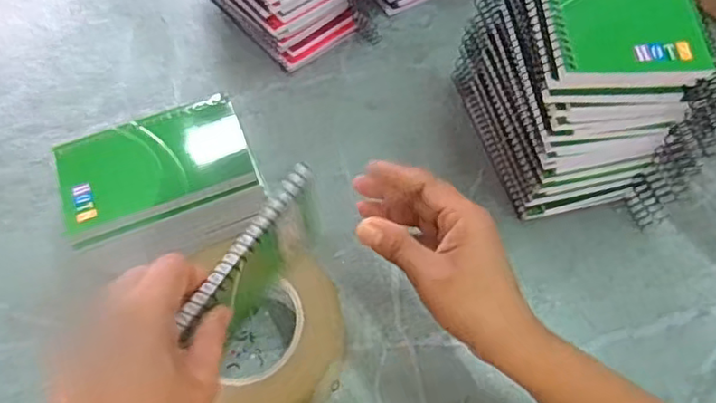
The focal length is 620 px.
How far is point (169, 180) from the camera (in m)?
0.435
